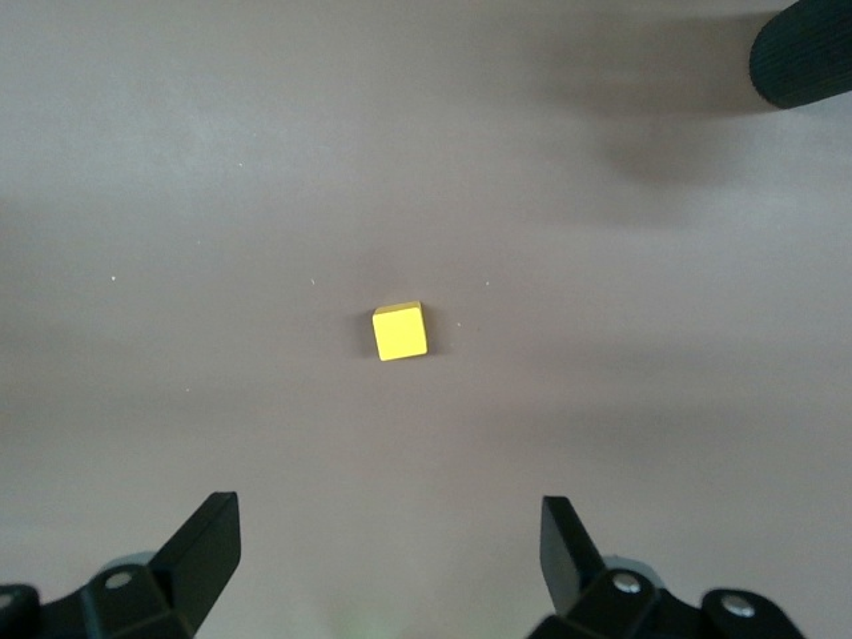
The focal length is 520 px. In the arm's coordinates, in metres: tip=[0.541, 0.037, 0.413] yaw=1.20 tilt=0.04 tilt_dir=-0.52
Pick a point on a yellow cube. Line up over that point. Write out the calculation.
Yellow cube: pixel (400, 329)
Spot straight below the gripper: (417, 322)
Gap right in the image ≈ -0.018 m
Gap up in the image ≈ -0.007 m
Image right, in the arm's axes = (cos(yaw), sin(yaw)) = (cos(1.20), sin(1.20)) = (0.362, 0.932)
Image up, in the arm's axes = (-sin(yaw), cos(yaw)) = (-0.932, 0.362)
Move = gap right * image right + gap up * image up = -0.018 * (0.362, 0.932) + (-0.007) * (-0.932, 0.362) = (0.000, -0.019) m
New position = tip + move = (0.541, 0.037) + (0.000, -0.019) = (0.541, 0.018) m
Length of the move = sqrt(0.000^2 + (-0.019)^2) = 0.019 m
Lined up before the move (within 0.02 m)? 0.019 < 0.02, so yes
